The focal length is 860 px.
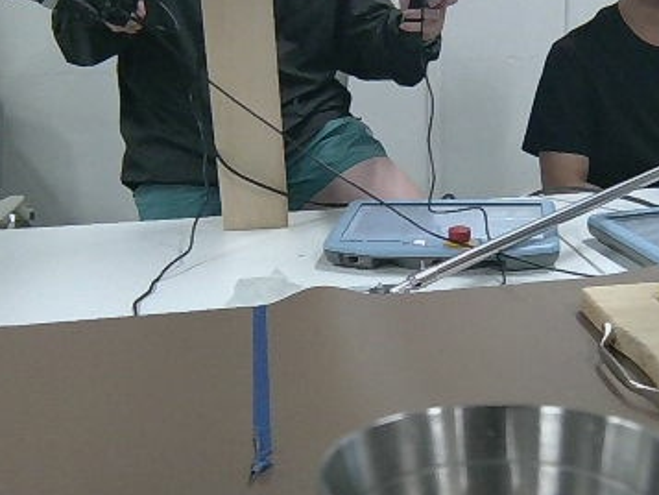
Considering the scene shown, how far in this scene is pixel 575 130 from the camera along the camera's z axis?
1.633 m

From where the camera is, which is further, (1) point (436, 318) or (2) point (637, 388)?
(1) point (436, 318)

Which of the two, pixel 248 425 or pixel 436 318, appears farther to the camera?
pixel 436 318

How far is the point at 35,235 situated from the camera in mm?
1295

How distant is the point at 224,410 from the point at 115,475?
0.080m

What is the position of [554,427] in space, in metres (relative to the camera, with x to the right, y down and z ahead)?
(0.060, 0.048, 0.222)

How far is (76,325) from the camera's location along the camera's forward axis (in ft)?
2.162

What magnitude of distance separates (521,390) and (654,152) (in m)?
1.245

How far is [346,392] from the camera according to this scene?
1.710ft

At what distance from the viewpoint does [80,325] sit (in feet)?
2.160

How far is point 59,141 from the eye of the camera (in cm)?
246.2

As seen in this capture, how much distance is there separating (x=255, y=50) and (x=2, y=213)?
1043mm

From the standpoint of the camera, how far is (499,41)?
2.539 m

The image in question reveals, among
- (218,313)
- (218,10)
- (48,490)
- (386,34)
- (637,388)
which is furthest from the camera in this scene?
(386,34)

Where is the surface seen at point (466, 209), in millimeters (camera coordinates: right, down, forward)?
(191, -53, 1192)

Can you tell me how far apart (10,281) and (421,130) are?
5.503ft

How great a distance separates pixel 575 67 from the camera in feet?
5.337

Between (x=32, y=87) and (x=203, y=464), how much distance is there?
215.5 centimetres

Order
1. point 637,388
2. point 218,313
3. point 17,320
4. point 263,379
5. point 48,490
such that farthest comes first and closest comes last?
point 17,320 → point 218,313 → point 263,379 → point 637,388 → point 48,490

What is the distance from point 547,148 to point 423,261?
2.369ft

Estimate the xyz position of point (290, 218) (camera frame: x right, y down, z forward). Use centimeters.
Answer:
(-5.7, -4.3, 131.6)

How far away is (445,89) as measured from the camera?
2.564 m

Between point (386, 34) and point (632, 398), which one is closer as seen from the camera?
point (632, 398)
